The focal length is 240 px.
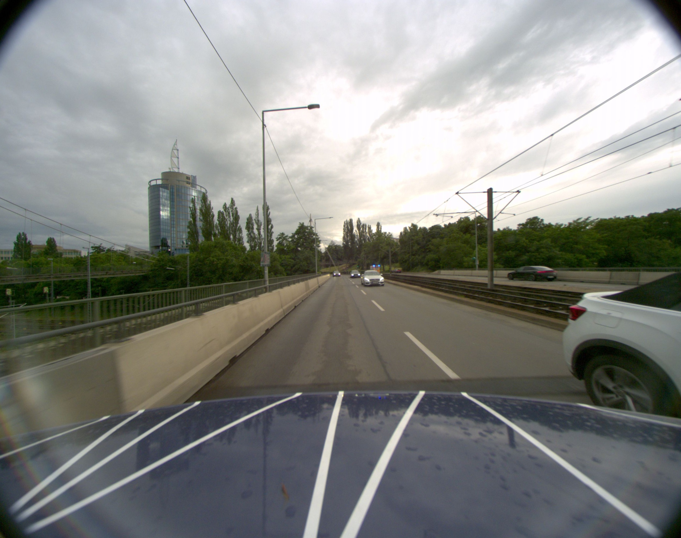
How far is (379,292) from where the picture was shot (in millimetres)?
16644

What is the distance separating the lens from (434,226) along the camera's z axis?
2943 inches

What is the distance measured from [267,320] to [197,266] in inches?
2139

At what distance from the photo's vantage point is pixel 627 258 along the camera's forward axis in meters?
47.7

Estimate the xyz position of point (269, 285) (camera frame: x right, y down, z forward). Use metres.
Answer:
(-4.25, 0.80, 14.00)

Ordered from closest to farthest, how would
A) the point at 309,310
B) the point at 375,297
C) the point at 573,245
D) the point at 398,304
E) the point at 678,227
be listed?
1. the point at 309,310
2. the point at 398,304
3. the point at 375,297
4. the point at 573,245
5. the point at 678,227

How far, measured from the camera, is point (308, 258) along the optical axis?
65.1 m

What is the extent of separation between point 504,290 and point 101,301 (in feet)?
270

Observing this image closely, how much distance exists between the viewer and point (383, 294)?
15.4 meters

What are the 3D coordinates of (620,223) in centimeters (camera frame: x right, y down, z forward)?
(5451, -937, 4673)

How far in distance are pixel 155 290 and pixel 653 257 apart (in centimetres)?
10324

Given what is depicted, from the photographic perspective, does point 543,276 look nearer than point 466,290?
No

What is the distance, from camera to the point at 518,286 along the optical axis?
17.4 metres

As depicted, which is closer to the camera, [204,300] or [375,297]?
[204,300]

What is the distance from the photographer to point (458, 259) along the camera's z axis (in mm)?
50049

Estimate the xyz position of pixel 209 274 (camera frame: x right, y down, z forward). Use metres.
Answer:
(-29.13, 0.57, 52.80)

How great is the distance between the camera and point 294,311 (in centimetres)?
987

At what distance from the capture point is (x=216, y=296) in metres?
8.13

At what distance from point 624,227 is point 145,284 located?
98.5 meters

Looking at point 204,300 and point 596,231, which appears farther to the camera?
point 596,231

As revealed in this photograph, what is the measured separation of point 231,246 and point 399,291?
50841 millimetres

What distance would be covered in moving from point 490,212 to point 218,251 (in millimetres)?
51597

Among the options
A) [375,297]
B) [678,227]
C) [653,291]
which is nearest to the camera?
[653,291]
